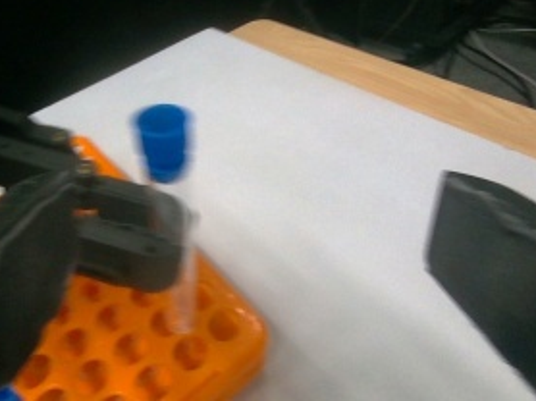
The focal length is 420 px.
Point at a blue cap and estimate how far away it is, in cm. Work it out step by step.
Position in the image: (162, 118)
Opposite edges: (161, 105), (161, 182)
Apparent span = 182 − 105 = 77 px
Actual span ≈ 2.3 cm
Depth = focal length × actual span ÷ apparent span = 420 × 2.3 ÷ 77 = 12.5 cm
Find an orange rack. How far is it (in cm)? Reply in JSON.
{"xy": [108, 357], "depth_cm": 21.3}
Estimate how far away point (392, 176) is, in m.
0.34
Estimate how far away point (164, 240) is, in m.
0.14
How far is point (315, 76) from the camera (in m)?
0.47
